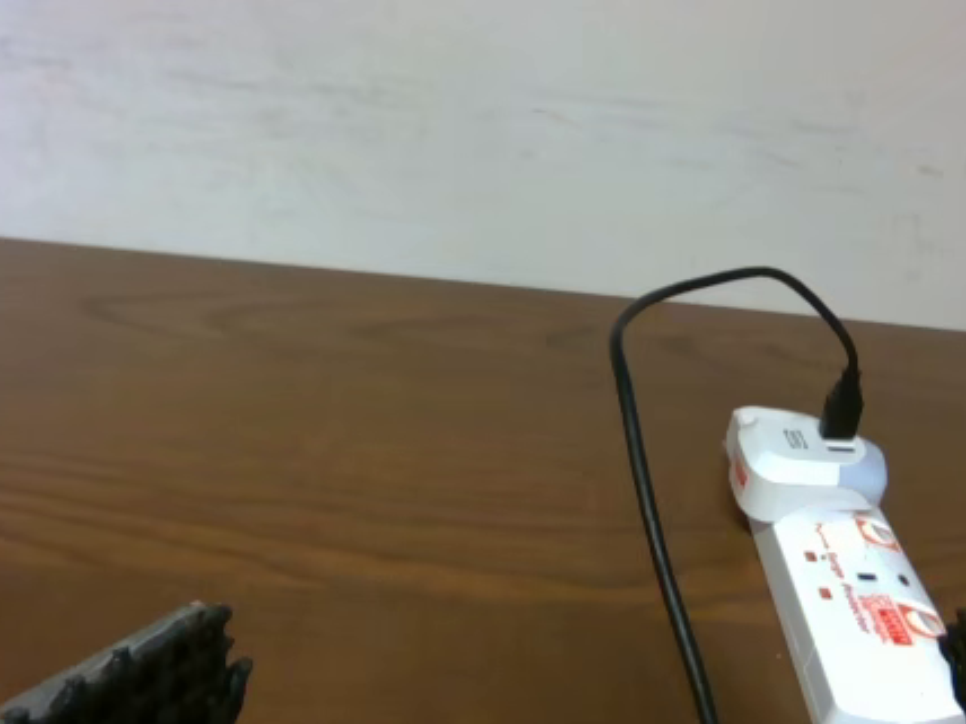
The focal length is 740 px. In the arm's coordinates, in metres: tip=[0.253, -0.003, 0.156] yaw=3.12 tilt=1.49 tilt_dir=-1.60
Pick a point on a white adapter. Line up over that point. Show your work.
White adapter: at (811, 481)
Spot straight below the gripper: below the image
Error right in the image ~ 0.120 m
Error up in the image ~ 0.217 m
Image right, in the arm's axes = (cos(yaw), sin(yaw)) = (cos(3.12), sin(3.12)) = (-1.000, 0.022)
Image up, in the arm's axes = (-sin(yaw), cos(yaw)) = (-0.022, -1.000)
Move = error right * image right + error up * image up = 0.120 * (-1.000, 0.022) + 0.217 * (-0.022, -1.000) = (-0.125, -0.214) m
Goal = tip + move = (0.253, -0.003) + (-0.125, -0.214) = (0.128, -0.217) m
Distance to move = sqrt((-0.125)**2 + (-0.214)**2) = 0.248 m
Lined up to begin with (within 0.02 m)? 0.248 >= 0.02, so no
